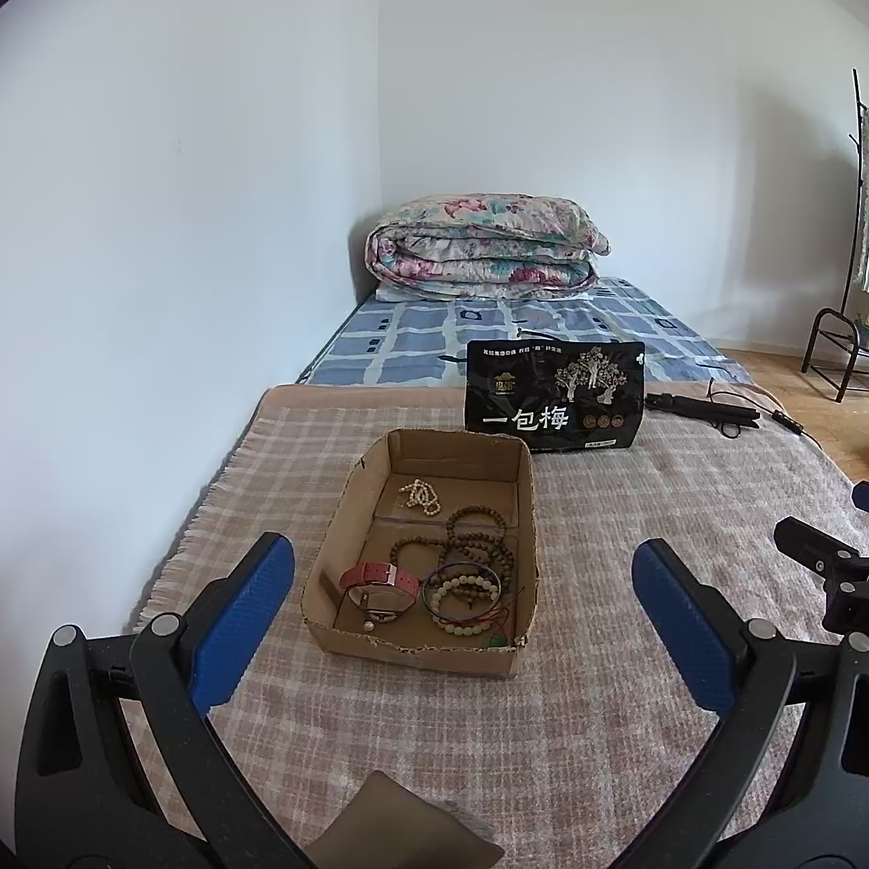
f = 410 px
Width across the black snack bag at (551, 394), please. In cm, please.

Roughly 14.2cm.

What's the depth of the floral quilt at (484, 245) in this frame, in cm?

Roughly 115.5cm.

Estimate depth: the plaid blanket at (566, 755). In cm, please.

Roughly 21.9cm.

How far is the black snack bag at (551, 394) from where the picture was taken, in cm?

Roughly 51.1cm.

